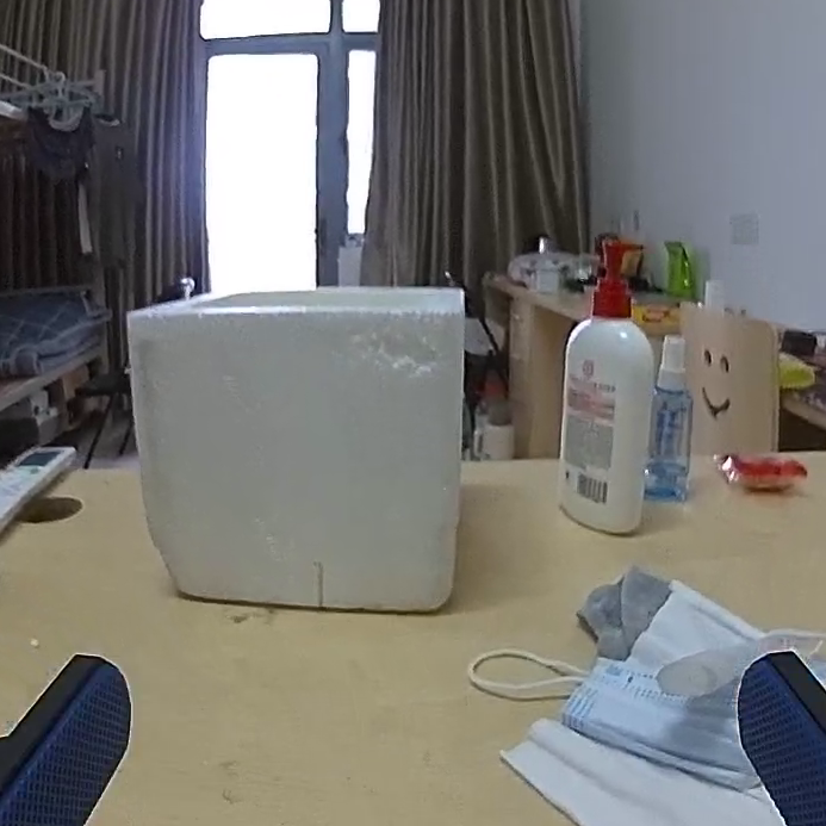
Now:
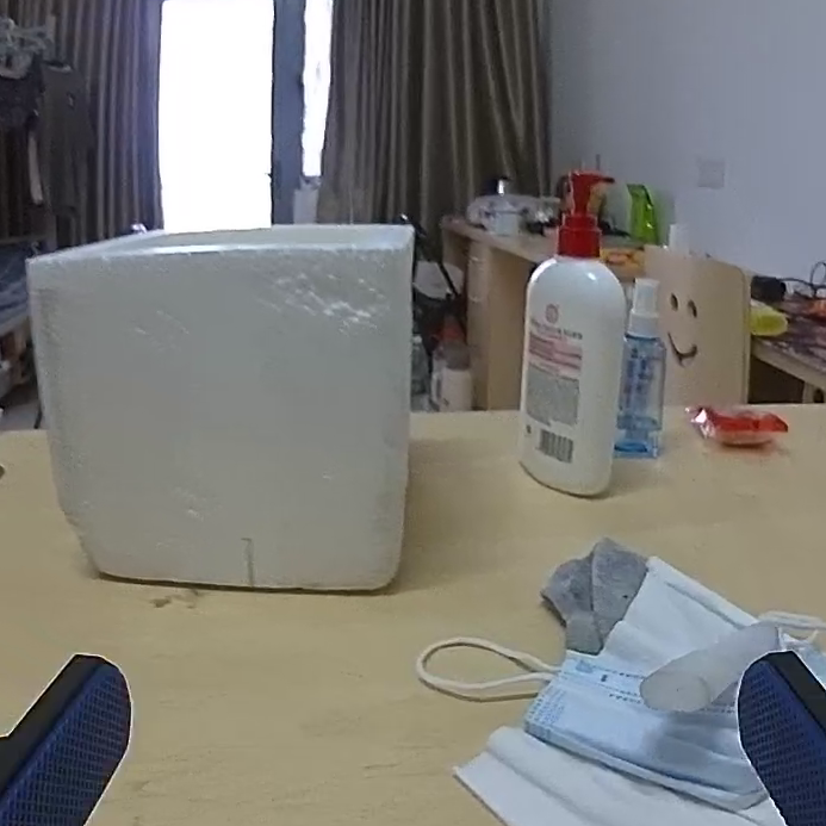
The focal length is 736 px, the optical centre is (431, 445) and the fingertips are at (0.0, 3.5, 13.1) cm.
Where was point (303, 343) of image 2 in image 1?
[372, 394]
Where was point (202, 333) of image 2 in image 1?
[284, 382]
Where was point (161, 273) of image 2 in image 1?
[249, 329]
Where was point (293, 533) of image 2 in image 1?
[358, 560]
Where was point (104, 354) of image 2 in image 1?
[195, 399]
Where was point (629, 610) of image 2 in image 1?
[652, 623]
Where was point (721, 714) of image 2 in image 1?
[726, 707]
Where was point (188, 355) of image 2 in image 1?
[272, 402]
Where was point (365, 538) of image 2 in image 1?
[422, 565]
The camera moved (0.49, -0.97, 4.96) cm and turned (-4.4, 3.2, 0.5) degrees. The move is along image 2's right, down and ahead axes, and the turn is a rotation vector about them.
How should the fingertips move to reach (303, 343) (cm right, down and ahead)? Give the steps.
Same point in image 1: (372, 394)
Lens distortion: too large to triangulate
Depth ≈ 29.9 cm
Right of the camera = (x − centre x) × depth / focal length = (303 − 431) × 29.9 / 736 = -5.2 cm
Down from the camera = (y − centre y) × depth / focal length = (343 − 445) × 29.9 / 736 = -4.1 cm
From the fingertips = (right, down, depth) − fingertips = (-5.2, -4.1, 29.9) − (0.0, 3.5, 13.1) = (-5.2, -7.6, 16.8) cm
Would the fingertips close on that exact spot? no
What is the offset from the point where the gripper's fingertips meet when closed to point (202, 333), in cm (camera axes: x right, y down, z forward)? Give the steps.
Same point in image 1: (284, 382)
Lens distortion: too large to triangulate
Depth ≈ 29.7 cm
Right of the camera ≈ -9.7 cm
Down from the camera ≈ -4.7 cm
From the fingertips = (right, down, depth) − fingertips = (-9.7, -4.7, 29.7) − (0.0, 3.5, 13.1) = (-9.7, -8.2, 16.6) cm
Would the fingertips close on that exact spot? no
